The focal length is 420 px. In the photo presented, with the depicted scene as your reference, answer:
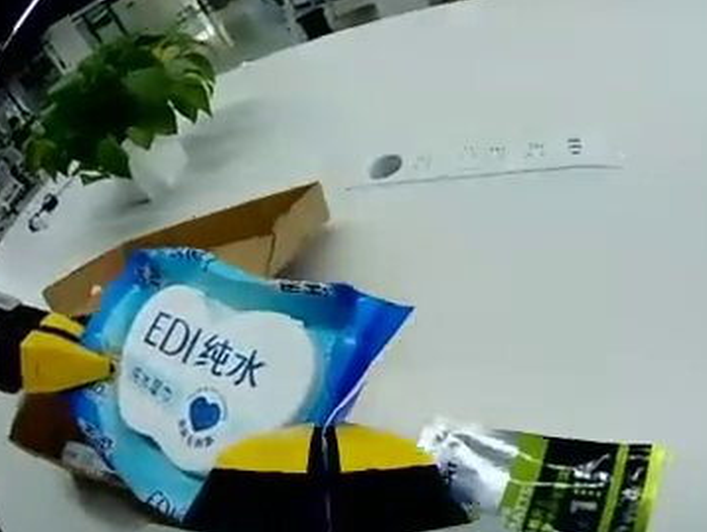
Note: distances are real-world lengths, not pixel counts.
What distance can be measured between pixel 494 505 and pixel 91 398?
232mm

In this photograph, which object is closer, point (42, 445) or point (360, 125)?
point (42, 445)

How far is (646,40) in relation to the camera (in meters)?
0.42

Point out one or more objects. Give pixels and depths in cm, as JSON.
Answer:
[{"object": "white table", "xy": [678, 171], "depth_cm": 29.2}, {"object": "potted plant", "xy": [115, 101], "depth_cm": 52.9}, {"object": "socket strip", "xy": [480, 155], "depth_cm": 41.4}, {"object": "pack", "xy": [214, 368], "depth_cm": 15.3}, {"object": "box", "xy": [224, 230], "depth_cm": 45.5}]

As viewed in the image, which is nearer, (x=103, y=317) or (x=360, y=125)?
(x=103, y=317)

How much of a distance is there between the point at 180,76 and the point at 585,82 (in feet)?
1.95

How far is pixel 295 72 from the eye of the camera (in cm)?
81.7

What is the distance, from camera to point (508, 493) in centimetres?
20.9

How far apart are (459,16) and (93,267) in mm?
764

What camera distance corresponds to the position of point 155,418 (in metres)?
0.15

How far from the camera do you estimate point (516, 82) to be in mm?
474

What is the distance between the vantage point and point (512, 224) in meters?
0.34

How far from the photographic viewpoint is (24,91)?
4.47 m

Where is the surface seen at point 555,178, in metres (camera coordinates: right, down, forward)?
(0.191, -0.078, 0.352)

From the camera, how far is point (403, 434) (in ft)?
0.87

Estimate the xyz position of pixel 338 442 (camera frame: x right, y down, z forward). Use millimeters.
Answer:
(-3, 45, 100)

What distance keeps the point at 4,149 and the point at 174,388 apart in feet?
22.66
